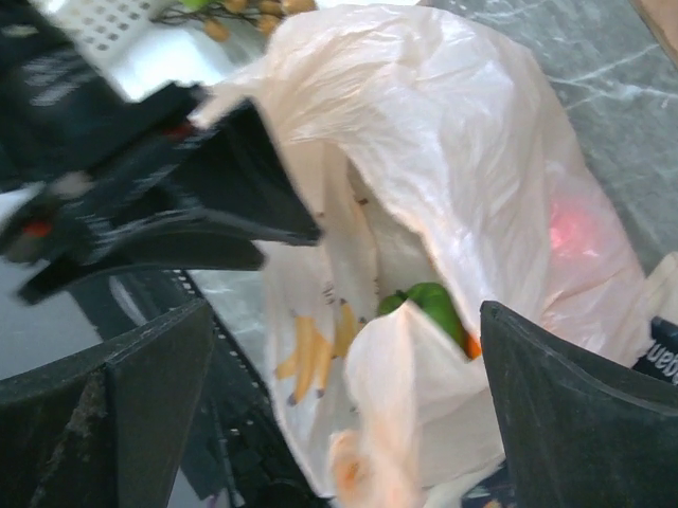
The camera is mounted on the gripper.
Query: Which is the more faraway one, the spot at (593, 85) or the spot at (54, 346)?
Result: The spot at (54, 346)
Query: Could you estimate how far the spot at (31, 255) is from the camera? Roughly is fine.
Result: Approximately 7 inches
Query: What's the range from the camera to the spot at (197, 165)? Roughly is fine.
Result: Approximately 7 inches
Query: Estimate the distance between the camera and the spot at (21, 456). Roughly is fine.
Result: Approximately 3 inches
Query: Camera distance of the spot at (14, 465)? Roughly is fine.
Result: Approximately 3 inches
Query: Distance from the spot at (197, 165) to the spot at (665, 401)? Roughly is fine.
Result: Approximately 7 inches
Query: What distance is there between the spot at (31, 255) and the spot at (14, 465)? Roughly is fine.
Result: Approximately 5 inches
